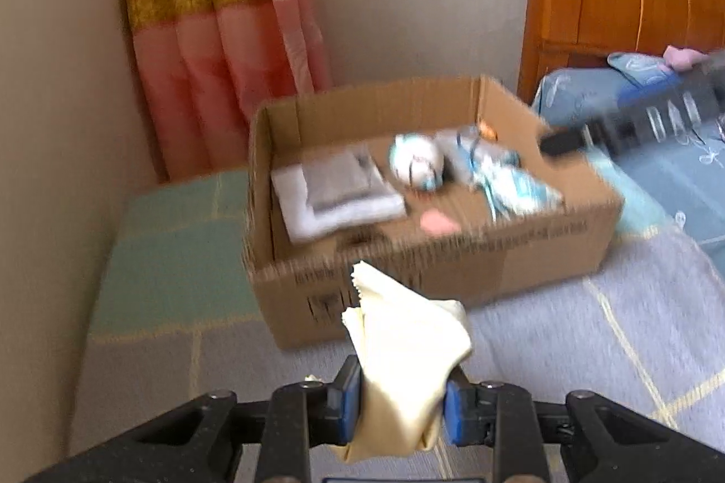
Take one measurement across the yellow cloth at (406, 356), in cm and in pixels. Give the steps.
True size ≈ 5.6 cm
Edge pixels: (403, 456), (409, 289)
Size in the image = √((409 - 403)² + (456 - 289)²) = 167 px
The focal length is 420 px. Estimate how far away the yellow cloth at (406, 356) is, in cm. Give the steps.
Distance from the camera = focal length · true size / size in the image = 420 · 5.6 / 167 = 14.1 cm
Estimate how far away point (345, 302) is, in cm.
24.6
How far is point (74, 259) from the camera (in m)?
0.298
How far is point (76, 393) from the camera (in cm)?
24.5
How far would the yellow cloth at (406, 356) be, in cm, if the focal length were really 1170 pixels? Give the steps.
Distance from the camera = focal length · true size / size in the image = 1170 · 5.6 / 167 = 39.2 cm
